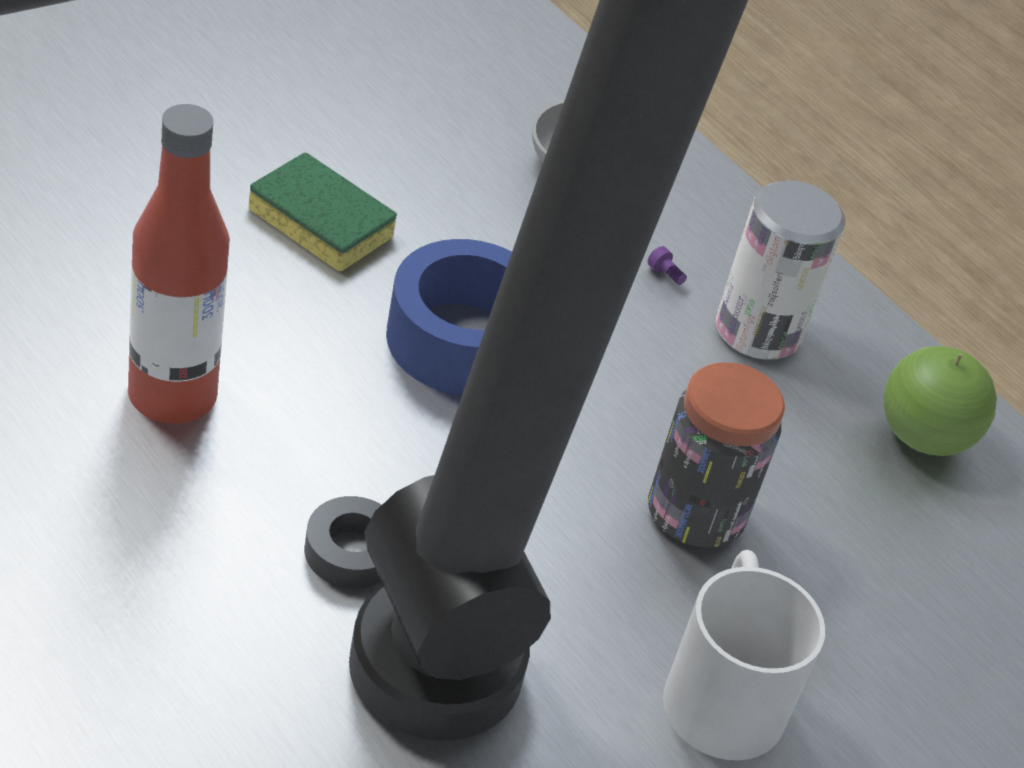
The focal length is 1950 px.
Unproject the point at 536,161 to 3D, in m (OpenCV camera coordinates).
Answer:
(0.019, -0.177, 1.548)

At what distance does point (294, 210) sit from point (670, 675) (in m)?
0.462

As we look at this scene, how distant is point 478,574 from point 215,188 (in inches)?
20.00

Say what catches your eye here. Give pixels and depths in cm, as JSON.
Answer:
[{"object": "mug", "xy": [754, 633], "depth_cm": 120.2}, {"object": "jar", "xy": [716, 454], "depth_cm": 122.0}]

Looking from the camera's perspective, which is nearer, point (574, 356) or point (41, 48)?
point (574, 356)

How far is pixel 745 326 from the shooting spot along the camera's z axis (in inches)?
55.38

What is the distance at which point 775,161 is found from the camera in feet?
9.190

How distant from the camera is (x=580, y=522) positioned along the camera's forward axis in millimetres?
1287

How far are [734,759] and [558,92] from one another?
652 mm

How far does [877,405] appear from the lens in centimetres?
141.3

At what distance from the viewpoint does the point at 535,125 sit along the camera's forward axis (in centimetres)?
152.8

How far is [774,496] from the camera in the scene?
133.3 cm

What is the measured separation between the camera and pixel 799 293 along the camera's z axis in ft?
4.519

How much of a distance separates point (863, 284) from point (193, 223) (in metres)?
0.567

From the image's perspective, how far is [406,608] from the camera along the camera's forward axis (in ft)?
3.572

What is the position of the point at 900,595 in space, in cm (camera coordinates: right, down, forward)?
(25.7, 14.0, 128.8)

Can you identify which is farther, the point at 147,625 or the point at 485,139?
the point at 485,139

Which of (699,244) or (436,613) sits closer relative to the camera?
(436,613)
